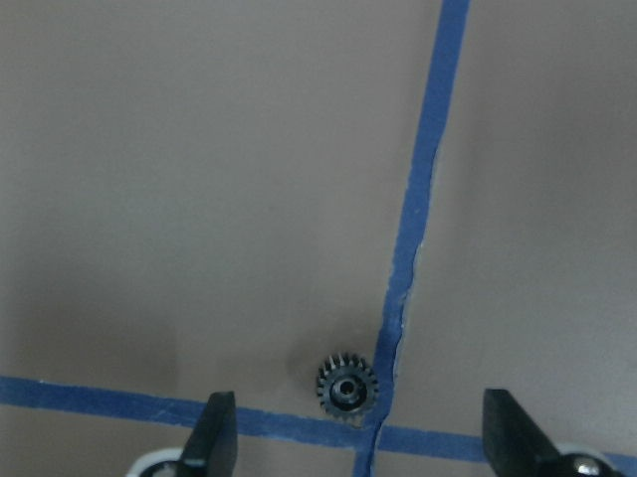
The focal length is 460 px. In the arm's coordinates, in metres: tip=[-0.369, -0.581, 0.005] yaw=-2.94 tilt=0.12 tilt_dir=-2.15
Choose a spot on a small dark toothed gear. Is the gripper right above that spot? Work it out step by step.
Small dark toothed gear: at (345, 382)
Spot straight below the gripper: (353, 397)
Offset right in the image ≈ -0.003 m
Offset up in the image ≈ 0.006 m
Image right, in the arm's axes = (cos(yaw), sin(yaw)) = (cos(-2.94), sin(-2.94)) = (-0.980, -0.200)
Image up, in the arm's axes = (-sin(yaw), cos(yaw)) = (0.200, -0.980)
Move = offset right * image right + offset up * image up = -0.003 * (-0.980, -0.200) + 0.006 * (0.200, -0.980) = (0.004, -0.005) m
Target = tip + move = (-0.369, -0.581) + (0.004, -0.005) = (-0.365, -0.586) m
Distance to move = sqrt(0.004^2 + (-0.005)^2) = 0.006 m
Lined up (within 0.02 m)? 0.006 < 0.02, so yes
